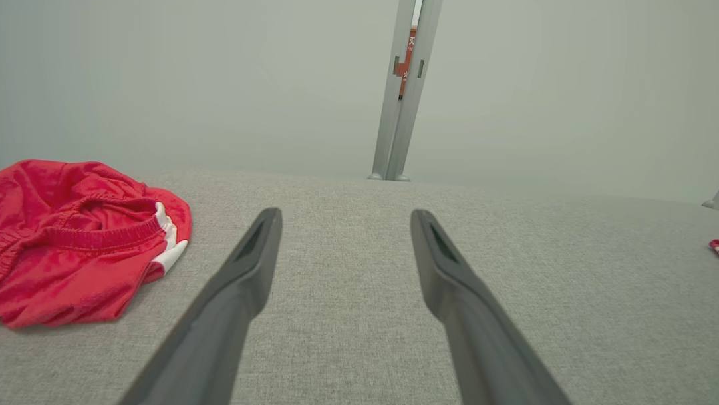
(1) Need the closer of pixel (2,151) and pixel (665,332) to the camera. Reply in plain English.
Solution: Looks like pixel (665,332).
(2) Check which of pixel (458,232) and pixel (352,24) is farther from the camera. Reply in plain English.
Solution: Pixel (352,24) lies farther out.
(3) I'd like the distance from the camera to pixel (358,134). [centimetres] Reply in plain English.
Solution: 73.1 cm, roughly.
